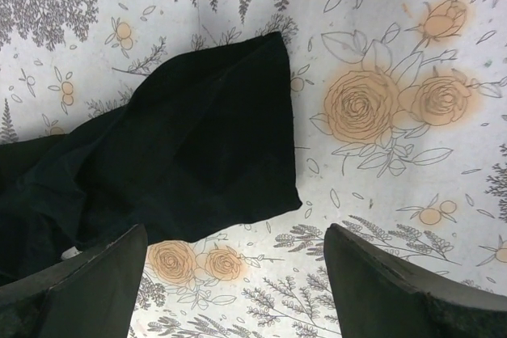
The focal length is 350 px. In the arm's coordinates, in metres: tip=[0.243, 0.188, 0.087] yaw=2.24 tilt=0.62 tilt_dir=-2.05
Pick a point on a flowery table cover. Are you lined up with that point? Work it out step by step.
Flowery table cover: pixel (433, 86)
Spot straight below the gripper: (263, 188)
Offset right in the picture ~ 0.086 m
Offset up in the picture ~ 0.057 m
Picture right, in the arm's axes = (cos(yaw), sin(yaw)) = (cos(2.24), sin(2.24)) = (-0.620, 0.784)
Picture up, in the arm's axes = (-sin(yaw), cos(yaw)) = (-0.784, -0.620)
Move = offset right * picture right + offset up * picture up = 0.086 * (-0.620, 0.784) + 0.057 * (-0.784, -0.620) = (-0.098, 0.032) m
New position = tip + move = (0.243, 0.188) + (-0.098, 0.032) = (0.145, 0.220) m
Distance to move = sqrt((-0.098)**2 + 0.032**2) = 0.103 m
Lined up (within 0.02 m)? 0.103 >= 0.02, so no
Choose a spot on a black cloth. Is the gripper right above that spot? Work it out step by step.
Black cloth: pixel (175, 164)
Spot straight below the gripper: (263, 188)
Offset right in the picture ~ -0.049 m
Offset up in the picture ~ 0.013 m
Picture right, in the arm's axes = (cos(yaw), sin(yaw)) = (cos(2.24), sin(2.24)) = (-0.620, 0.784)
Picture up, in the arm's axes = (-sin(yaw), cos(yaw)) = (-0.784, -0.620)
Move = offset right * picture right + offset up * picture up = -0.049 * (-0.620, 0.784) + 0.013 * (-0.784, -0.620) = (0.020, -0.046) m
New position = tip + move = (0.243, 0.188) + (0.020, -0.046) = (0.263, 0.142) m
Distance to move = sqrt(0.020**2 + (-0.046)**2) = 0.050 m
Lined up (within 0.02 m)? 0.050 >= 0.02, so no
